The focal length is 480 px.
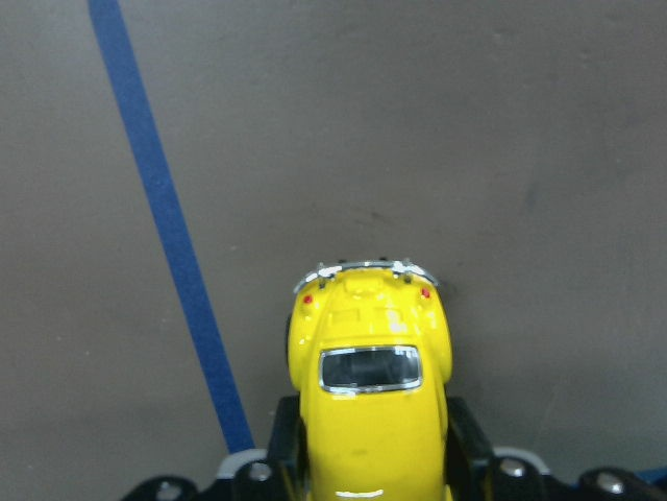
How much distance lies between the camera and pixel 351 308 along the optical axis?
136mm

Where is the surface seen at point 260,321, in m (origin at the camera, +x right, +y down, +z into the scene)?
(-0.026, 0.024, 0.166)

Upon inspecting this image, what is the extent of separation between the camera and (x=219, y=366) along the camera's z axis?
0.560ft

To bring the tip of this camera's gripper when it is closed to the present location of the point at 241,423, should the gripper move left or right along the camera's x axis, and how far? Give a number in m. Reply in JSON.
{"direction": "left", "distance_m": 0.046}

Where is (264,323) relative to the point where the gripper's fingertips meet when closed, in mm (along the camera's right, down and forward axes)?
(-36, -33, 6)

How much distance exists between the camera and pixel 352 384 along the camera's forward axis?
12.8 cm

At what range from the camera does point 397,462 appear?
125 mm

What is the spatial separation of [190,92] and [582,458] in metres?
0.179

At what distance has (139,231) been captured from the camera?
0.534 feet

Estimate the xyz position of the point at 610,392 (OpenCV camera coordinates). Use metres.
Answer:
(0.092, 0.048, 0.162)

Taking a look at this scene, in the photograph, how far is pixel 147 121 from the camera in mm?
155

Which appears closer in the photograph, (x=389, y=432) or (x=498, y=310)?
(x=389, y=432)

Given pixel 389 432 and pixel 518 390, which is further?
pixel 518 390

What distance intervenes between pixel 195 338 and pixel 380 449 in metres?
0.078

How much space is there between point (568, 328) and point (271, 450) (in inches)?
4.01

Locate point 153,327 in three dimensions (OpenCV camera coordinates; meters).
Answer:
(-0.064, 0.027, 0.170)

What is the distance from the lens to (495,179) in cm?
15.0

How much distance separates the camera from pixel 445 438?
134 mm

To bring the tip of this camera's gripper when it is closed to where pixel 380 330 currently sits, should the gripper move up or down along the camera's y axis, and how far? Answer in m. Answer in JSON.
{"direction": "up", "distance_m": 0.036}

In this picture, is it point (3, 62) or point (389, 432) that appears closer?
point (389, 432)

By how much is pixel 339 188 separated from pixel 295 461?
0.265 ft

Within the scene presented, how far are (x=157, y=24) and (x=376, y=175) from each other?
0.082 m

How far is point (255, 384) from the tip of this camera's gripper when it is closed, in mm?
43

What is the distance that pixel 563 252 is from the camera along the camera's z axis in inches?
6.03

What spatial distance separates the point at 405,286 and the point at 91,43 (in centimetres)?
12.3
